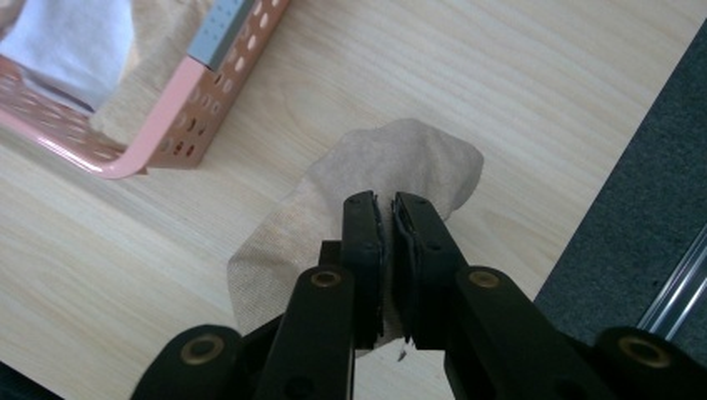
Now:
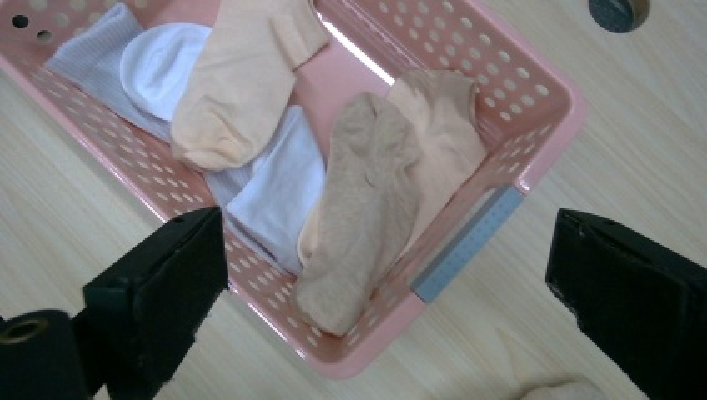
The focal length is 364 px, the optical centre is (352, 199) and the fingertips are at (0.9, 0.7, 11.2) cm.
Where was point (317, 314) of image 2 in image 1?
[112, 130]
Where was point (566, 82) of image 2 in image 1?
out of view
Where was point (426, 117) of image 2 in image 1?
out of view
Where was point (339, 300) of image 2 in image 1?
[132, 109]
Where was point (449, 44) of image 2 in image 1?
out of view
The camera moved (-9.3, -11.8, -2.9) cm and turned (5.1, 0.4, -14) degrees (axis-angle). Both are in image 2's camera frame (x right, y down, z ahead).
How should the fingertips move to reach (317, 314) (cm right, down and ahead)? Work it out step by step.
In image 1: (112, 130)
Lens distortion: small
Corrected for the turn = (112, 130) rotated by (-5.1, -0.4, 14) degrees = (133, 107)
Shift in y = 107 - 314 = -207 px
Pixels from centre = 107 - 199 = -92 px
Depth = (focal length · move down - pixels from centre · move ahead) / shift = (364 · (-11.8) - (-92) · (-2.9)) / (-207) = (-4295.2 - 266.8) / (-207) = -4562 / (-207) = 22.0 cm
Right of the camera = (x - centre x) · depth / focal length = (317 - 352) · 22.0 / 364 = -2.1 cm
Down from the camera = (y - centre y) · depth / focal length = (314 - 199) · 22.0 / 364 = 7.0 cm
Offset = (right, down, depth) - fingertips = (-2.1, 7.0, 22.0) - (0.9, 0.7, 11.2) = (-3.0, 6.3, 10.8) cm
Is that point where the fingertips would close? no
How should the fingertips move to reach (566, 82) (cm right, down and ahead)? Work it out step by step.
In image 1: out of view, so can't triangulate
Depth ≈ 20.2 cm
Right of the camera ≈ 12.0 cm
Down from the camera ≈ -6.6 cm
Offset = (right, down, depth) - fingertips = (12.0, -6.6, 20.2) - (0.9, 0.7, 11.2) = (11.1, -7.3, 9.0) cm
Is that point where the fingertips would close? no
